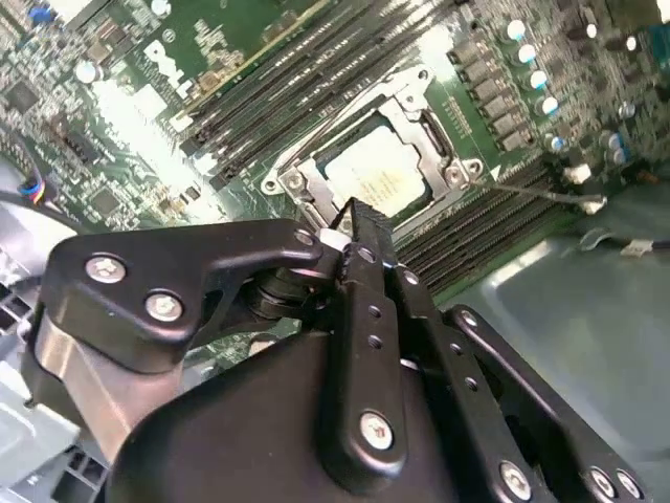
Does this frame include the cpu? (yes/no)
yes
